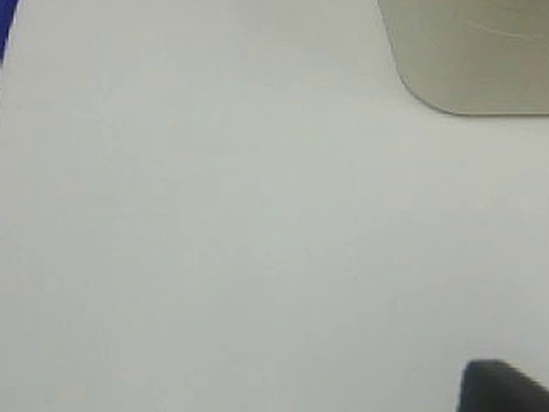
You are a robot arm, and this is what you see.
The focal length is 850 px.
1. What's the camera depth reading for the spot at (181, 72) in inches? Leave out the unit.
16.9
2. What's the camera depth reading for the spot at (250, 227) in inches? Leave out the unit.
15.1
3. What's the camera depth reading for the spot at (181, 94) in inches? Leave out the unit.
16.6
4. What's the camera depth reading for the spot at (157, 218) in inches? Leave out the unit.
14.9
5. What's the camera depth reading for the spot at (181, 324) in inches? Leave out the unit.
13.9
6. What's the camera depth reading for the spot at (262, 162) in inches? Leave out the unit.
16.0
7. Say the depth of the spot at (485, 399). (in inches) Leave out the unit.
4.4
8. Between the spot at (181, 324) and the spot at (250, 227), how far is it in inches? Leave out the unit.
2.3
